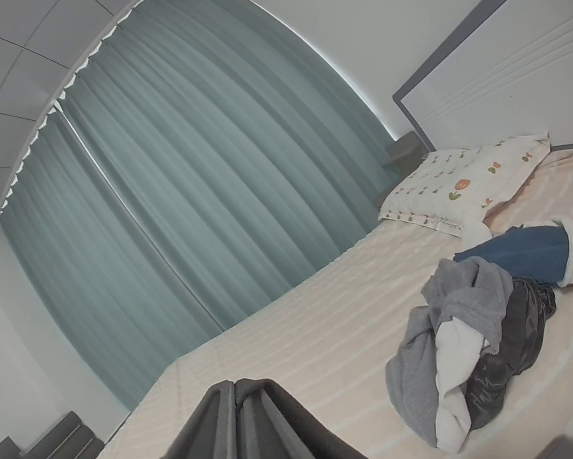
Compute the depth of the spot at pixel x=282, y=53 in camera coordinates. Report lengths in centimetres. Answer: 142
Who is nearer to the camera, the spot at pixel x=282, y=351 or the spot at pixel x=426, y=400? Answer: spot at pixel x=426, y=400
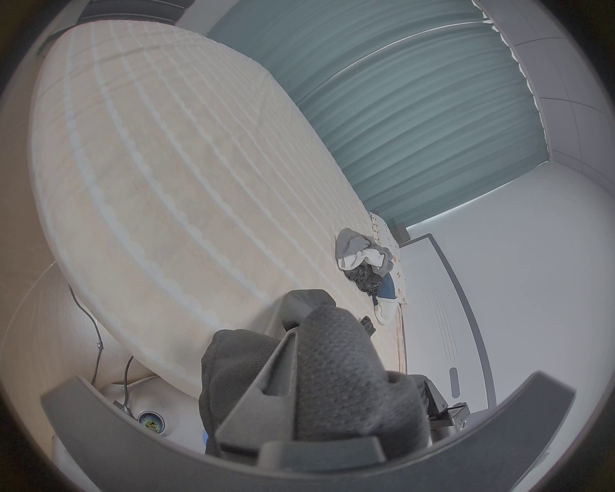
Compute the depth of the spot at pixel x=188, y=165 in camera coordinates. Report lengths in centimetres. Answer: 22
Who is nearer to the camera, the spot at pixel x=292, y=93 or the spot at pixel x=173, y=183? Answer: spot at pixel x=173, y=183
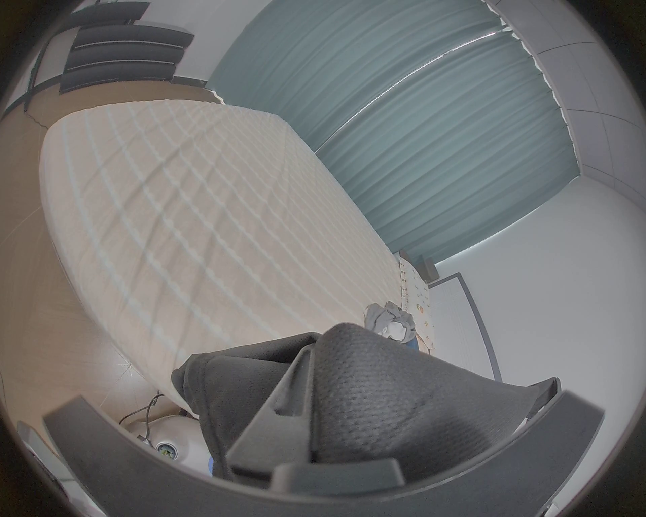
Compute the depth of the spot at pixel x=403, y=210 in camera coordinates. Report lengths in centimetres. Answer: 158
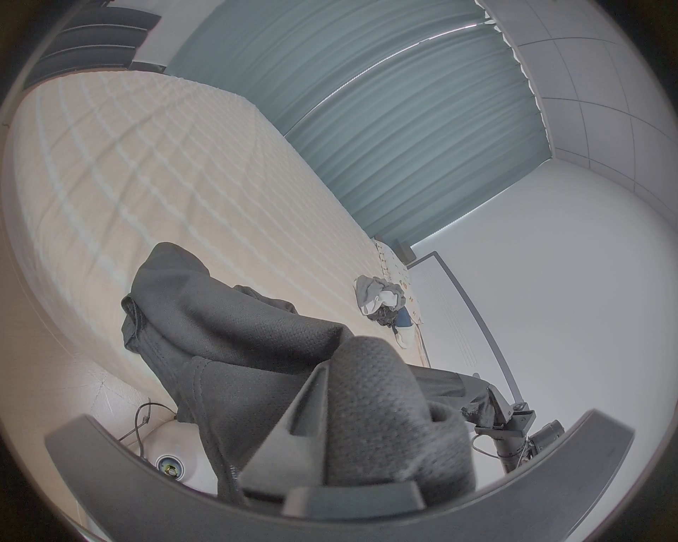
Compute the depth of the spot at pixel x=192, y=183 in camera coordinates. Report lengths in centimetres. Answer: 31
